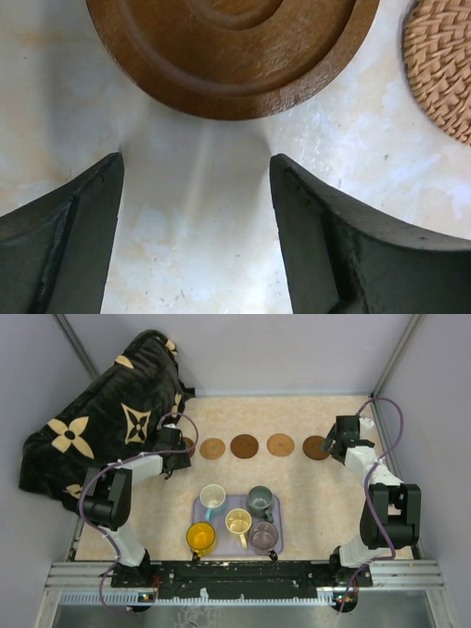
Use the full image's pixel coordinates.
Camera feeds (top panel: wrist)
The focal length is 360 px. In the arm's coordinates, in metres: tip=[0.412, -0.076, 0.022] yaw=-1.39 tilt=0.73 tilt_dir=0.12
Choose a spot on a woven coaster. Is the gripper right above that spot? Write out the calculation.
Woven coaster: pixel (450, 52)
Spot straight below the gripper: (196, 160)
Error right in the image ≈ 0.103 m
Error up in the image ≈ 0.044 m
Image right, in the arm's axes = (cos(yaw), sin(yaw)) = (cos(-1.39), sin(-1.39)) = (0.180, -0.984)
Image up, in the arm's axes = (-sin(yaw), cos(yaw)) = (0.984, 0.180)
Move = error right × image right + error up × image up = 0.103 × (0.180, -0.984) + 0.044 × (0.984, 0.180) = (0.062, -0.093) m
Target = tip + move = (0.412, -0.076) + (0.062, -0.093) = (0.474, -0.169) m
Distance to move = √(0.062² + (-0.093)²) = 0.112 m
Lined up (within 0.02 m)? 0.112 ≥ 0.02, so no
